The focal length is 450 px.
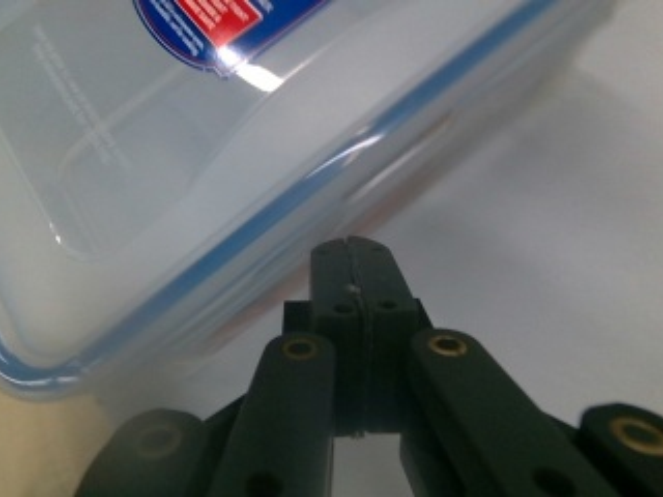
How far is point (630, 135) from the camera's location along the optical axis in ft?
0.626

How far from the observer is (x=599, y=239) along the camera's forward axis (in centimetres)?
18.6

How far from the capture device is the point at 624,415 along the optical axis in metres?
0.060

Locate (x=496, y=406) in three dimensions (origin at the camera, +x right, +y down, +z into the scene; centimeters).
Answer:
(2.1, 2.0, 5.9)

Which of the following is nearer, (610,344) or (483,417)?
(483,417)

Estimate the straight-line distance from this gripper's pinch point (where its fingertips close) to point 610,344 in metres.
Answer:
0.125

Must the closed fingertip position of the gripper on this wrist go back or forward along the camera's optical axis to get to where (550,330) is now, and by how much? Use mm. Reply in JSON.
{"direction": "forward", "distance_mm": 70}

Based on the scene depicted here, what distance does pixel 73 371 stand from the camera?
133mm

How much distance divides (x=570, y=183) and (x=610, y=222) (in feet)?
0.071

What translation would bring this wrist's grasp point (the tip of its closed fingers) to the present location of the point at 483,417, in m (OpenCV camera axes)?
(0.017, 0.015, -0.056)

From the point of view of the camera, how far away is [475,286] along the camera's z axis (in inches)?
7.57

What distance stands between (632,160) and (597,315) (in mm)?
65

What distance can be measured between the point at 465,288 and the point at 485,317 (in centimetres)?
1.4

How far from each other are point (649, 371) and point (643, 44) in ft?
0.440

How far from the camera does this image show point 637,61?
195 mm

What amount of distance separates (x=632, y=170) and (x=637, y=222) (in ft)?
0.071

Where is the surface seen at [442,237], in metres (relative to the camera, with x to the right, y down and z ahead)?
(0.048, -0.005, 0.199)

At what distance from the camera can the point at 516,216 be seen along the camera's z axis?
7.67 inches

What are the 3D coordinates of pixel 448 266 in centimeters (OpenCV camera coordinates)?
(5.0, 0.8, 19.6)

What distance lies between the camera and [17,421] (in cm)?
25.8

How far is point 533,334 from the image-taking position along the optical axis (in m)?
0.183

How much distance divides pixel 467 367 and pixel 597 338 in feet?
0.455
